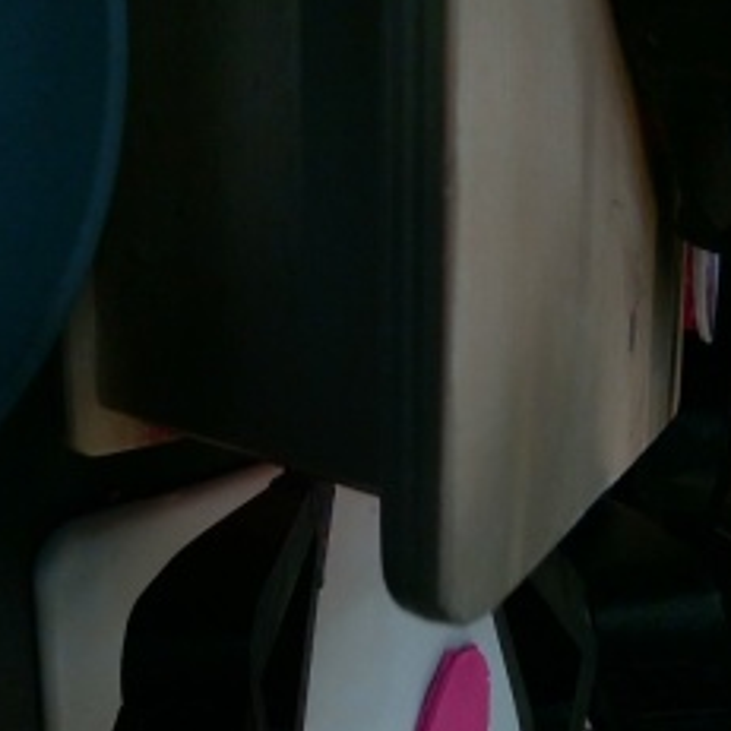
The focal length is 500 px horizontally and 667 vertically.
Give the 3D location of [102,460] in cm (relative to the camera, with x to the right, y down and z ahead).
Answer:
(-6.8, 1.9, 12.9)

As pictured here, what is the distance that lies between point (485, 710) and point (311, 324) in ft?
0.946

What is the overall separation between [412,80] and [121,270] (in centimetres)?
8.2

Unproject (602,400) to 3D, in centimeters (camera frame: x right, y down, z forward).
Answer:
(4.2, 0.5, 8.6)

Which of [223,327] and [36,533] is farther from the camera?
[36,533]

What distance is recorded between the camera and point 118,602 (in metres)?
0.132

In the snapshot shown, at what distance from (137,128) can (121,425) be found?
0.057 metres

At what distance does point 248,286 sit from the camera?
7.8 cm

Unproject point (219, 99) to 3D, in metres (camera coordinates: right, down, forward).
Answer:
(-0.023, -0.031, 0.079)

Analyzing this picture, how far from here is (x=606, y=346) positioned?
86mm

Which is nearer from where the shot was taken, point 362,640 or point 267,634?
point 267,634

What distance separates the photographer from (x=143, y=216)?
0.097 metres

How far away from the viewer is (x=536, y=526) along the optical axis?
6.5 centimetres

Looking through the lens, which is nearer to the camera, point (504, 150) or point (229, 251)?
point (504, 150)

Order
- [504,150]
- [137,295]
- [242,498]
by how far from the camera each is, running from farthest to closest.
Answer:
[242,498]
[137,295]
[504,150]

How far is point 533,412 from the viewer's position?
2.46 inches

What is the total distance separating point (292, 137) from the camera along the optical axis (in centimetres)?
6.9

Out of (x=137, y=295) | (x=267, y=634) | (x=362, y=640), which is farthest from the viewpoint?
(x=362, y=640)

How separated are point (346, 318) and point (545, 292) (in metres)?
0.026

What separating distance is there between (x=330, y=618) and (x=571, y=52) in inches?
6.77

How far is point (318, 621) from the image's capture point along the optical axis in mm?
189

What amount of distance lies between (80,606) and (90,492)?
2.2cm

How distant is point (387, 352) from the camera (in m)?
0.050
